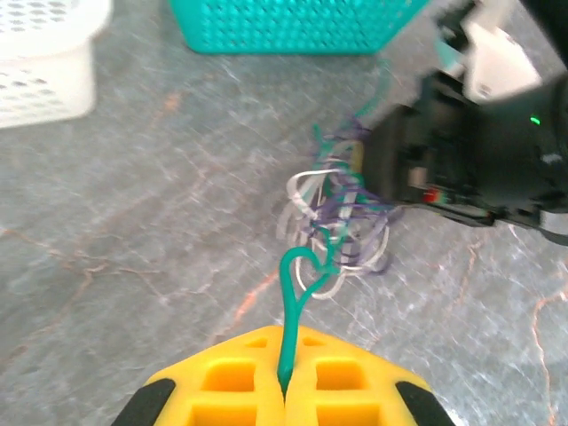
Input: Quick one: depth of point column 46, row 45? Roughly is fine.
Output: Roughly 0.17 m
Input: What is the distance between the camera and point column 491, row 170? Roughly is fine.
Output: Roughly 0.16 m
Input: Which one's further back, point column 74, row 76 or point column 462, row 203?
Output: Point column 74, row 76
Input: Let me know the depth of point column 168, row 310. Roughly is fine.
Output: Roughly 0.23 m
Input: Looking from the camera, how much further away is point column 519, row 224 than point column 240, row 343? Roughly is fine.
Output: Roughly 0.12 m
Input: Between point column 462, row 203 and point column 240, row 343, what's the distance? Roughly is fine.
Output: Roughly 0.14 m
